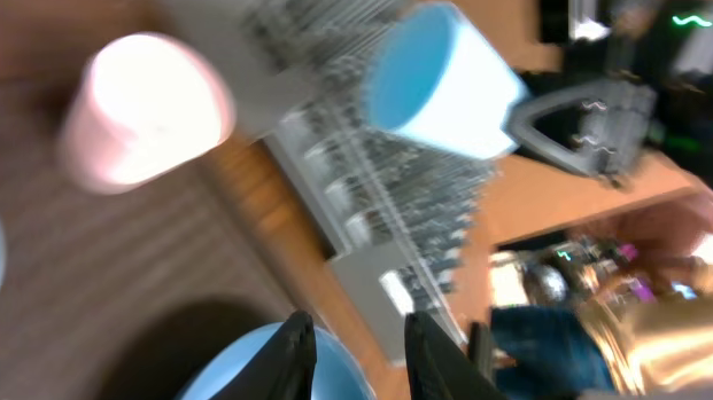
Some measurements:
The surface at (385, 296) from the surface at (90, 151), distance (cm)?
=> Straight line: 29.4 cm.
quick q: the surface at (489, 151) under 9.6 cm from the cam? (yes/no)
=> No
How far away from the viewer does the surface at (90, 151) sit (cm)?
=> That's 23.2 cm.
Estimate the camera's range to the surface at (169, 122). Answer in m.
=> 0.232 m or so.
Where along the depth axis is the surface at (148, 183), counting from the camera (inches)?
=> That's 11.2 in.
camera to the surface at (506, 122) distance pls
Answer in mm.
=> The camera is 213 mm from the surface at (506, 122).
